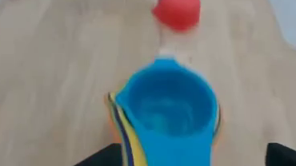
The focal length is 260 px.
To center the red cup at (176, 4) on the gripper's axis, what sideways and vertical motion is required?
Move the gripper 1mm left and 64mm up.
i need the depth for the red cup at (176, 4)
About 311mm from the camera.
